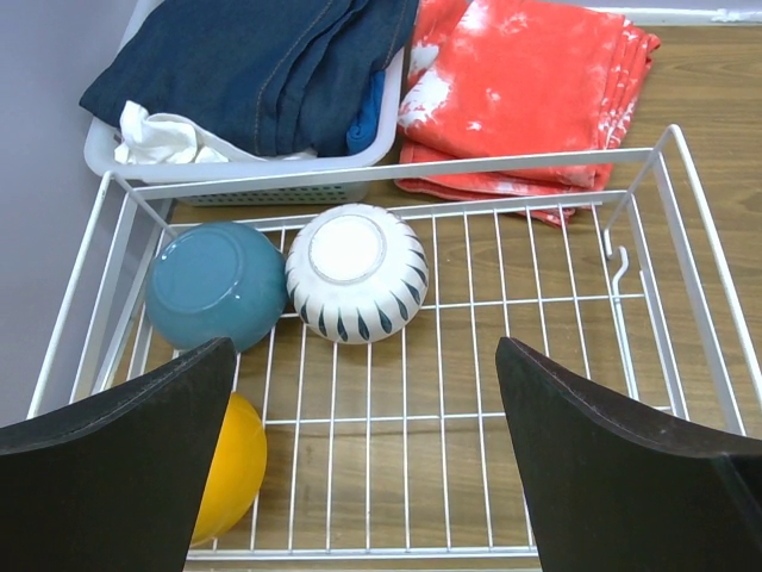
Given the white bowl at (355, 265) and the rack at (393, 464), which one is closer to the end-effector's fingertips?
the white bowl
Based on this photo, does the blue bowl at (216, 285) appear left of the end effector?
yes
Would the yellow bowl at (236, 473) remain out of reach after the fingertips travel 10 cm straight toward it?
yes
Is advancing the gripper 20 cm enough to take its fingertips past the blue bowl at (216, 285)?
yes
